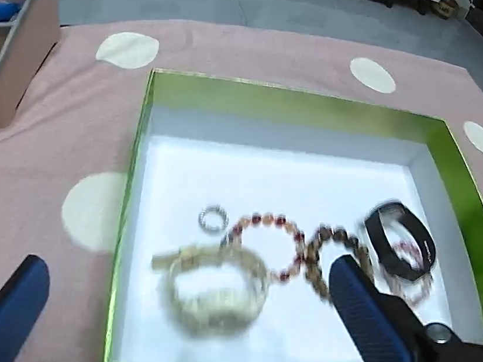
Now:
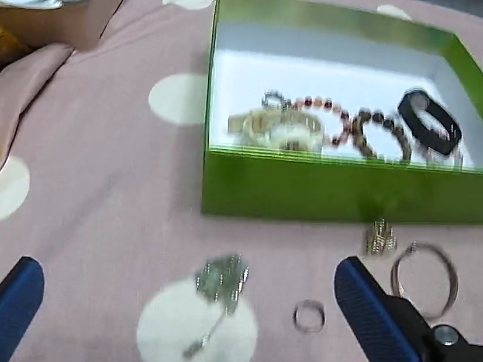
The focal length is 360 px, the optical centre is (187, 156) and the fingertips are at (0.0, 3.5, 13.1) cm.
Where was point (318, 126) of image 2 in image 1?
[263, 266]
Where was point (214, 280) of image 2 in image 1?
out of view
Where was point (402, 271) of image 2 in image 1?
out of view
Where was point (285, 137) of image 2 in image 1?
[216, 307]
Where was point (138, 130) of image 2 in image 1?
[47, 254]
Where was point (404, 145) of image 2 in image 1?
[367, 270]
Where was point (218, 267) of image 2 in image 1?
out of view
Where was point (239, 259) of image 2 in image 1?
out of view
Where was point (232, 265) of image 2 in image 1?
out of view
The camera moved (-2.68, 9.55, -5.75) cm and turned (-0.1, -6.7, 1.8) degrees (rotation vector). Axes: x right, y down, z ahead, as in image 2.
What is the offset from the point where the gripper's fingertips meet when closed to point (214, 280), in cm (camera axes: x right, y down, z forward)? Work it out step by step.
In image 1: out of view, so can't triangulate
Depth ≈ 20.7 cm
Right of the camera ≈ 1.6 cm
Down from the camera ≈ 7.4 cm
Offset = (right, down, depth) − fingertips = (1.6, 7.4, 20.7) − (0.0, 3.5, 13.1) = (1.6, 3.9, 7.6) cm
If I closed now, would that point be between the fingertips? no
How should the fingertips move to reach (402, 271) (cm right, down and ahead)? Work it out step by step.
In image 1: out of view, so can't triangulate
Depth ≈ 21.8 cm
Right of the camera ≈ 15.6 cm
Down from the camera ≈ 8.4 cm
Offset = (right, down, depth) − fingertips = (15.6, 8.4, 21.8) − (0.0, 3.5, 13.1) = (15.6, 4.9, 8.7) cm
If I closed now, would that point be between the fingertips? no
